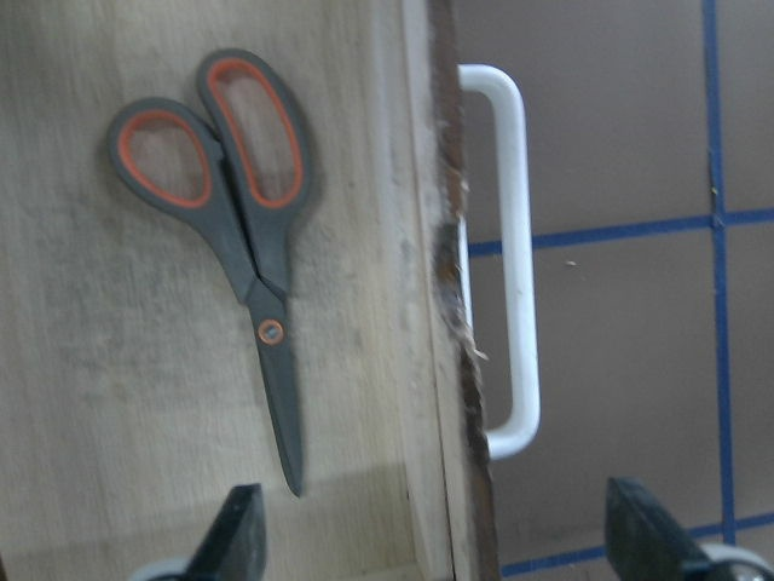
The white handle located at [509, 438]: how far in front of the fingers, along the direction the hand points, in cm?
around 8.5 cm
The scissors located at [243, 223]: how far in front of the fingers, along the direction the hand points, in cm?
around 8.9 cm
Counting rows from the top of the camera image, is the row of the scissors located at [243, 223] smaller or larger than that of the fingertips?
smaller
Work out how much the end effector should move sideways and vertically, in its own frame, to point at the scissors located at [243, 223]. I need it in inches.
left: 3.0 in, up: 3.1 in
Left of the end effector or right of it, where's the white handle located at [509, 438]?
right
